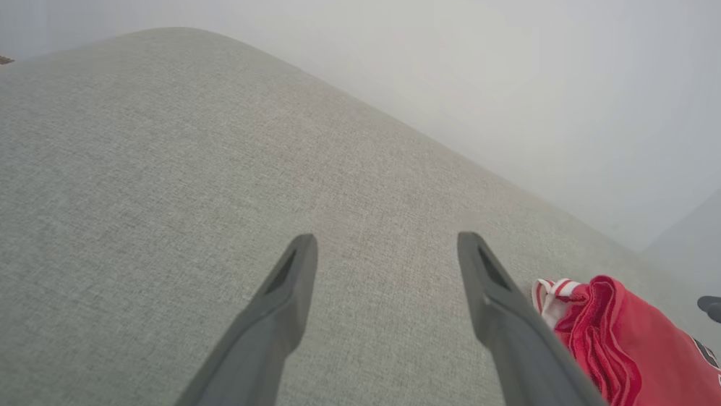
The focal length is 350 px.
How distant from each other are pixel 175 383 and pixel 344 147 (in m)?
0.246

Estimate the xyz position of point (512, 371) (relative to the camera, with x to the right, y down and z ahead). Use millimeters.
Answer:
(29, 33, 65)

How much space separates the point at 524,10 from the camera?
569mm

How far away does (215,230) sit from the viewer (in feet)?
0.769

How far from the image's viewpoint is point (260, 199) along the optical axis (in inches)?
10.48

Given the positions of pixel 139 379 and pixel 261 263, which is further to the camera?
pixel 261 263

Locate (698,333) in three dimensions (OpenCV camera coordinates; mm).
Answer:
(406, 157, 374)

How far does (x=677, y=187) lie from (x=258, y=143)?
82.2cm

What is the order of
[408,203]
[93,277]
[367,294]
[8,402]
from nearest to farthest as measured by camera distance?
[8,402]
[93,277]
[367,294]
[408,203]

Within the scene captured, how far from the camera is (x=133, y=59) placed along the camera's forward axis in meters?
0.361

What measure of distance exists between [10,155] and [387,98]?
0.570 metres

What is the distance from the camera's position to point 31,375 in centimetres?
15.6

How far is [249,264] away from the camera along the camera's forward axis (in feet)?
0.740

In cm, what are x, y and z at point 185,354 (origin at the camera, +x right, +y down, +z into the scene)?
(-8.7, 7.6, 18.2)

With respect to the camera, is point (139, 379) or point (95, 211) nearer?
point (139, 379)

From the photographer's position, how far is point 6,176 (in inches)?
8.40

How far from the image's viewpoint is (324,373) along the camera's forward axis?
0.647 feet

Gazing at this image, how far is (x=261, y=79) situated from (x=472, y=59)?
0.397 meters

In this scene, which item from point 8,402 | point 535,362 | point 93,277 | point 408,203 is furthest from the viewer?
point 408,203

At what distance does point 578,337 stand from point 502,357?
22.6 centimetres

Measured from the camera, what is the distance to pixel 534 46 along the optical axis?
59.4 centimetres

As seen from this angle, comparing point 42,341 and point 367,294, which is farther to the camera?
point 367,294

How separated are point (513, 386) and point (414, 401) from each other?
16.1 cm
